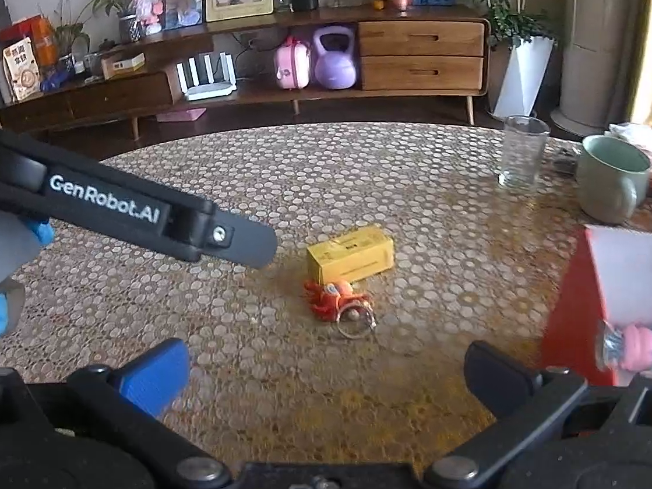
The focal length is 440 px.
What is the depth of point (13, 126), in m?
1.92
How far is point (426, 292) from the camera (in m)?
0.37
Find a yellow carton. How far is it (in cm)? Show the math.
Position in the image: (362, 253)
Opposite edges: (343, 234), (358, 280)
Size in pixels = sqrt((358 - 343)^2 + (280 - 234)^2) = 48 px
True size: about 4.2 cm
Distance = focal length * true size / size in pixels = 440 * 4.2 / 48 = 38.5 cm
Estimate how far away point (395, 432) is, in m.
0.27
